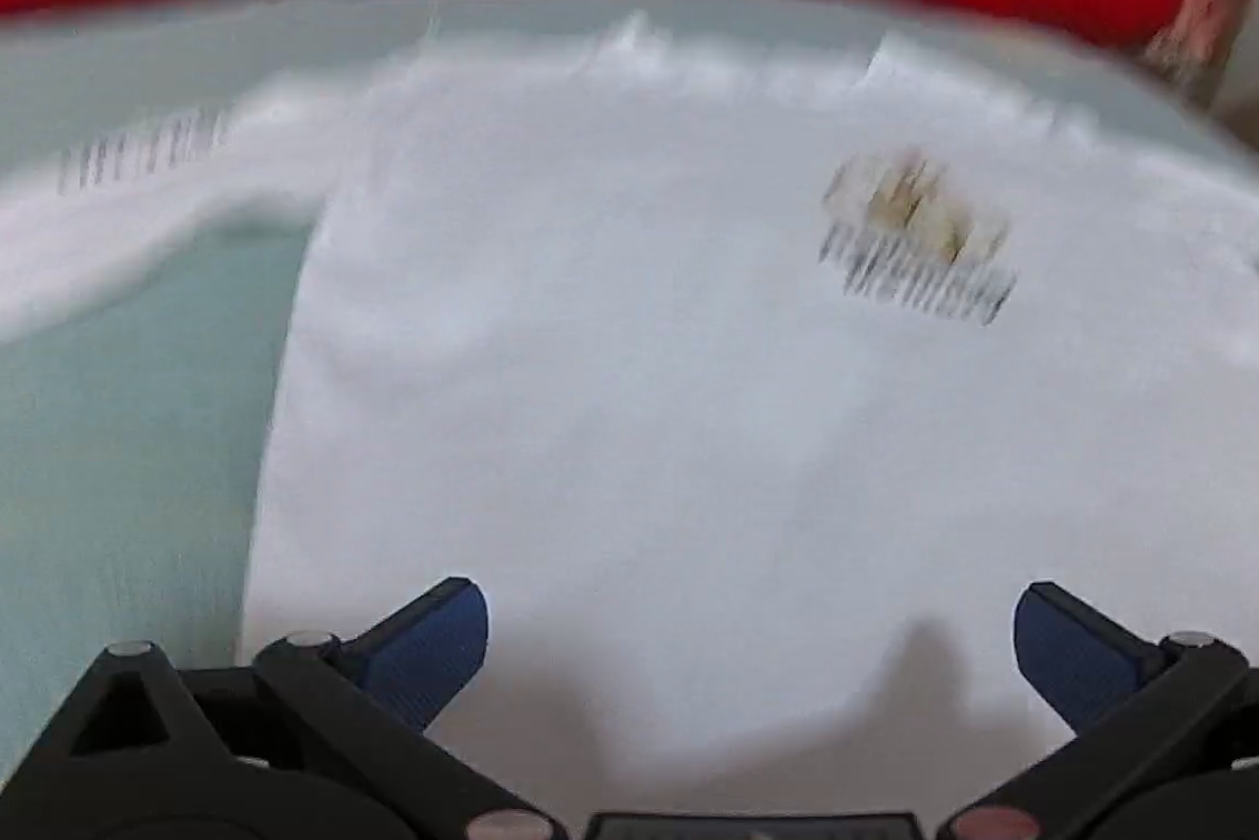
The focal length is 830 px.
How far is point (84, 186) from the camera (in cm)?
29.0
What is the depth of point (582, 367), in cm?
24.4
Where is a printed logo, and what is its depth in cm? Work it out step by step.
Location: (906, 242)
Edges: (826, 208), (998, 252)
Size in pixels = √((998 - 826)² + (252 - 208)²) = 178 px
True size ≈ 7.8 cm
Distance = focal length × true size / size in pixels = 830 × 7.8 / 178 = 36.4 cm
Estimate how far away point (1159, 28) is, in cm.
88.5
